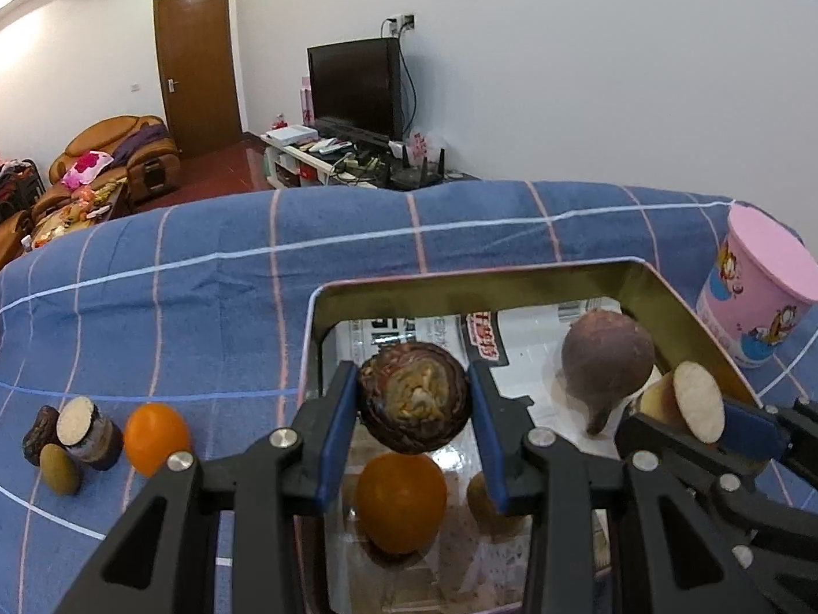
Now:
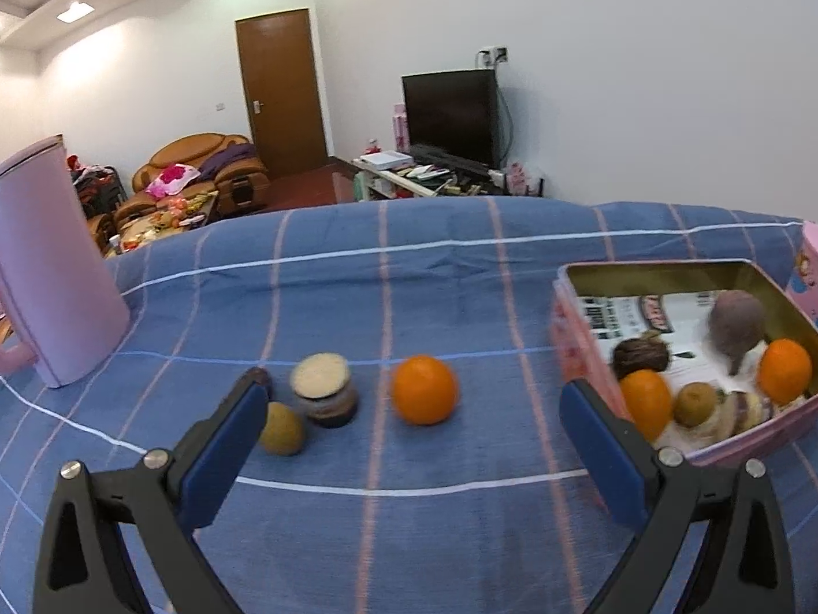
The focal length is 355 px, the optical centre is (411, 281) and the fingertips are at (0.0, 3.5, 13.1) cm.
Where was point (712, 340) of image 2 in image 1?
[568, 380]
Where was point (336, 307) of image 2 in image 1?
[121, 334]
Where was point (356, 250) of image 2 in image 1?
[135, 270]
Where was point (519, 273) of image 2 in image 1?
[293, 289]
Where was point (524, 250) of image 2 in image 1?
[303, 258]
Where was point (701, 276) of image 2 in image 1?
[571, 279]
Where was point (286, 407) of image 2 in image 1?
[59, 450]
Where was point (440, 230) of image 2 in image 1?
[210, 241]
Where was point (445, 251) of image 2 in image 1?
[211, 267]
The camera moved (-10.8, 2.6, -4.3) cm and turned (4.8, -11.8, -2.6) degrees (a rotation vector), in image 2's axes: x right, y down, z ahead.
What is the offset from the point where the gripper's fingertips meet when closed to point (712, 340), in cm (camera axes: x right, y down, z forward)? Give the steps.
In image 1: (568, 380)
Lens distortion: too large to triangulate
Depth: about 18.7 cm
Right of the camera: about 22.1 cm
Down from the camera: about 4.3 cm
From the fingertips = (right, down, depth) - fingertips = (22.1, 4.3, 18.7) - (0.0, 3.5, 13.1) = (22.1, 0.8, 5.6) cm
Between the fingers? no
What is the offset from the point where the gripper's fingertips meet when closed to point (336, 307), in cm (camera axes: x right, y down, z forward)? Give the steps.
In image 1: (121, 334)
Lens distortion: too large to triangulate
Depth: about 26.1 cm
Right of the camera = (x - centre x) * depth / focal length = (336 - 411) * 26.1 / 355 = -5.5 cm
Down from the camera = (y - centre y) * depth / focal length = (307 - 281) * 26.1 / 355 = 1.9 cm
From the fingertips = (right, down, depth) - fingertips = (-5.5, 1.9, 26.1) - (0.0, 3.5, 13.1) = (-5.5, -1.6, 13.0) cm
Between the fingers? no
